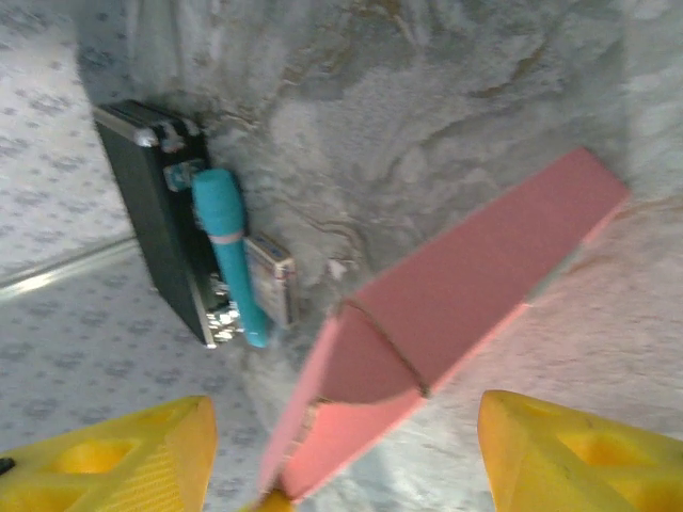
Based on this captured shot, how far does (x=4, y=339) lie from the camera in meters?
0.739

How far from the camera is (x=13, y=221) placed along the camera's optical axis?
2.226 feet

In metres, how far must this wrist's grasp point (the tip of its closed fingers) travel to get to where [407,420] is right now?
0.291

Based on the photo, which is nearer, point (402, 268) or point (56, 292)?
point (402, 268)

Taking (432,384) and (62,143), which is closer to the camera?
(432,384)

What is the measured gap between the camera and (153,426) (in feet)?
0.250

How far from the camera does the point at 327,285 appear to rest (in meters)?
0.373

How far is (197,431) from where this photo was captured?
0.085 meters

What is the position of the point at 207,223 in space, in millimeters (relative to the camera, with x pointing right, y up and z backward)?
(-138, 34, -424)

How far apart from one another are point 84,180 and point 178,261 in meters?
0.349

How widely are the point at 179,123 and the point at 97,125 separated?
17.1 cm

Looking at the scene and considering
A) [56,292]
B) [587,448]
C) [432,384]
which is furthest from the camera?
[56,292]

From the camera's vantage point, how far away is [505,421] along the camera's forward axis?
7.9 centimetres

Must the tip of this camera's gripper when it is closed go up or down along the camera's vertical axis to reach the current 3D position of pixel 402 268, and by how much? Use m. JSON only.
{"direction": "up", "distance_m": 0.032}

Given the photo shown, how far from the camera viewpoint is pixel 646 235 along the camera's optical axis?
0.531 feet

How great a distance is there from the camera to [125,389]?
755 mm

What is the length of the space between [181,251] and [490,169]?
37.8cm

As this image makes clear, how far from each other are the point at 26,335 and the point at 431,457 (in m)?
0.767

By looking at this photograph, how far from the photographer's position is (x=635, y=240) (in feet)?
0.542

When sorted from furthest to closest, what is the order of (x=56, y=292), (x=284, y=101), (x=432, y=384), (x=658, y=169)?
(x=56, y=292) → (x=284, y=101) → (x=658, y=169) → (x=432, y=384)

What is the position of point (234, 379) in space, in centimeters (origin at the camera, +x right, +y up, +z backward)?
(-21.3, -24.1, -81.7)

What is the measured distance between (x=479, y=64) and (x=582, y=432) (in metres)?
0.165

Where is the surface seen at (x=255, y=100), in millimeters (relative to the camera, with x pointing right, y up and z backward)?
(-72, 128, -342)

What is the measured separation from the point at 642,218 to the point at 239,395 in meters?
0.772

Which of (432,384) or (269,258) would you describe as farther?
(269,258)

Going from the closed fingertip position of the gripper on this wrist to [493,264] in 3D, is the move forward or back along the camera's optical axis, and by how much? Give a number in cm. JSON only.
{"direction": "forward", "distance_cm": 2.3}

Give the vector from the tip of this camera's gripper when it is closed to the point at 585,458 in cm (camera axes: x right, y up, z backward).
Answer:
(4.2, 0.0, 2.0)
